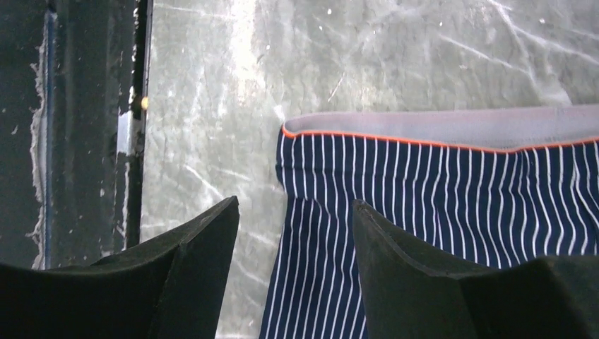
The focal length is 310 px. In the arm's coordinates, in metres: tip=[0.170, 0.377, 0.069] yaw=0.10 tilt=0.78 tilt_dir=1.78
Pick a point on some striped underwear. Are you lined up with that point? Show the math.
Striped underwear: at (479, 178)
Where the gripper would land if lowered straight down: (304, 190)
Gap right in the image: about 0.109 m
Gap up in the image: about 0.008 m
Image right, in the arm's axes = (cos(yaw), sin(yaw)) = (cos(0.10), sin(0.10)) = (0.995, 0.100)
Image up, in the arm's axes = (-sin(yaw), cos(yaw)) = (-0.100, 0.995)
Move = gap right * image right + gap up * image up = 0.109 * (0.995, 0.100) + 0.008 * (-0.100, 0.995) = (0.108, 0.019) m
New position = tip + move = (0.170, 0.377) + (0.108, 0.019) = (0.278, 0.396) m
Distance to move = sqrt(0.108^2 + 0.019^2) = 0.110 m
Lined up (within 0.02 m)? 0.110 >= 0.02, so no
